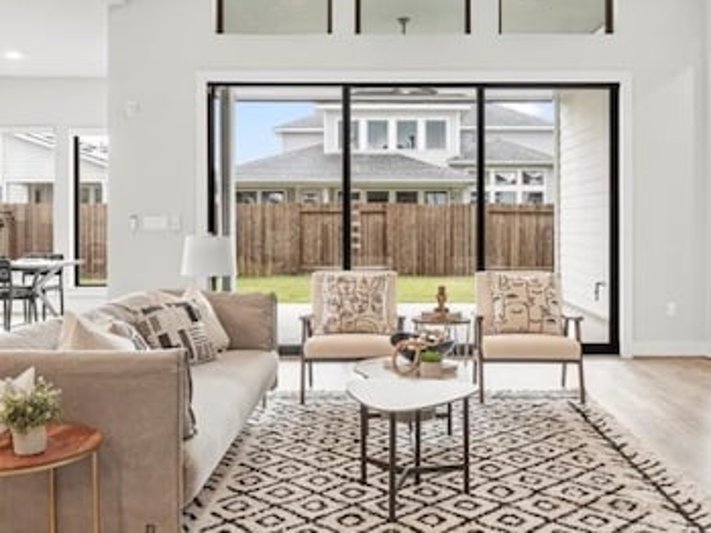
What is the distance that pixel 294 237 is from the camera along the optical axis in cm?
666

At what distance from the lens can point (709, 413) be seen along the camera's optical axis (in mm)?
4599

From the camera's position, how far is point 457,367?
3788 mm

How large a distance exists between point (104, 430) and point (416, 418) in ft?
4.28

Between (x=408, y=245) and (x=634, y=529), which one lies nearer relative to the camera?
(x=634, y=529)

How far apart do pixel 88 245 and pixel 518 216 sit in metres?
5.87

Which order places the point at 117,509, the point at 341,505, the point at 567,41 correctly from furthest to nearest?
the point at 567,41 > the point at 341,505 > the point at 117,509

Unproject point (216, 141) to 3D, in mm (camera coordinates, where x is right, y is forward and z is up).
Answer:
(-1198, 6547, 1096)

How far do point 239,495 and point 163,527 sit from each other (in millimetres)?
801

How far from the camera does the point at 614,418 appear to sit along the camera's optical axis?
4.47 metres

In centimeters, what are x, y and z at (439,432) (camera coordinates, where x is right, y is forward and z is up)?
(46, 416, -90)

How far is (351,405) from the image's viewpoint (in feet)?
15.8

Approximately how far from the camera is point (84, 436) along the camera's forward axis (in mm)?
2359

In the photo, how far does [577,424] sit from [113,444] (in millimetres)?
2781

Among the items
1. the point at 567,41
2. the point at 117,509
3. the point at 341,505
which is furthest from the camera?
the point at 567,41

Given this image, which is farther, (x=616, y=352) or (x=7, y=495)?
(x=616, y=352)

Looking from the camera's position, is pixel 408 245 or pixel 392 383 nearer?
pixel 392 383

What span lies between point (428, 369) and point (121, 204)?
146 inches

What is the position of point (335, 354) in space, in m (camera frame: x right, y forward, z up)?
(-0.12, 4.84, -0.56)

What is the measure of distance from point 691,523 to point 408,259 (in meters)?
3.94

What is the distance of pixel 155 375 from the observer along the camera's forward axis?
247 cm

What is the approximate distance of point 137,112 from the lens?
634 cm

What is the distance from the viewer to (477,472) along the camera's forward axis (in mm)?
3529
